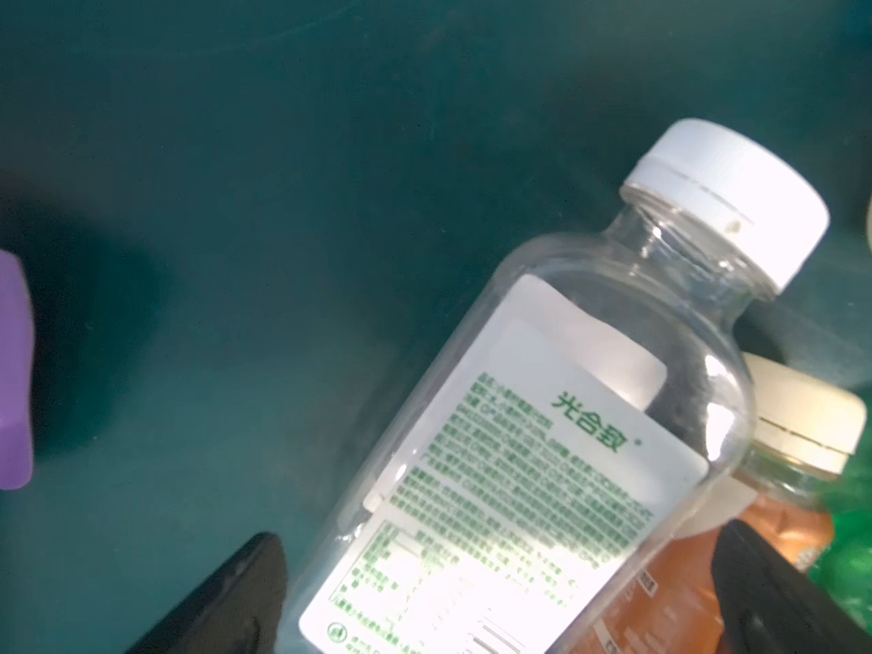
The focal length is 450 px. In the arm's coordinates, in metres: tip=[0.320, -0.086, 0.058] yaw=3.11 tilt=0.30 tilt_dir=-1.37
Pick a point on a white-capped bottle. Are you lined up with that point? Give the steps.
White-capped bottle: at (551, 446)
Going straight down, the gripper lands at: (489, 526)
Error right in the picture ≈ 0.013 m
Error up in the picture ≈ 0.018 m
Picture right, in the arm's axes = (cos(yaw), sin(yaw)) = (cos(3.11), sin(3.11)) = (-1.000, 0.032)
Picture up, in the arm's axes = (-sin(yaw), cos(yaw)) = (-0.032, -1.000)
Move = error right × picture right + error up × picture up = 0.013 × (-1.000, 0.032) + 0.018 × (-0.032, -1.000) = (-0.014, -0.018) m
New position = tip + move = (0.320, -0.086) + (-0.014, -0.018) = (0.306, -0.104) m
Distance to move = √((-0.014)² + (-0.018)²) = 0.023 m
Lined up (within 0.02 m)? 0.023 ≥ 0.02, so no
